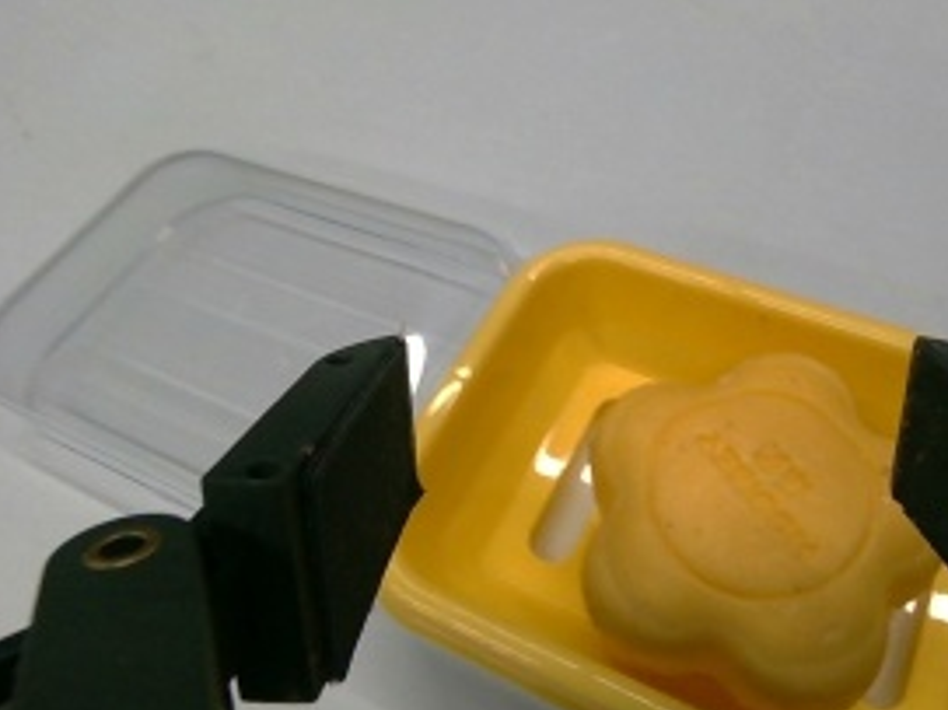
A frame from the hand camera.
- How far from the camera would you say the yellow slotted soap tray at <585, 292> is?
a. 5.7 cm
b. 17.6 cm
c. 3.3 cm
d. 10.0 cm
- b
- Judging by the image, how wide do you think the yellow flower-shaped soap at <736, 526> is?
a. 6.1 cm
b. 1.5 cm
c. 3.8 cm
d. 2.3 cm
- a
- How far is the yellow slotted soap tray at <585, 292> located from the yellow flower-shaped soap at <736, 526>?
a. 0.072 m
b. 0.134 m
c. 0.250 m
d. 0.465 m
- a
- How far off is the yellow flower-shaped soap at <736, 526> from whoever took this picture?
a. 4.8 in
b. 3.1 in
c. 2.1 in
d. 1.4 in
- a
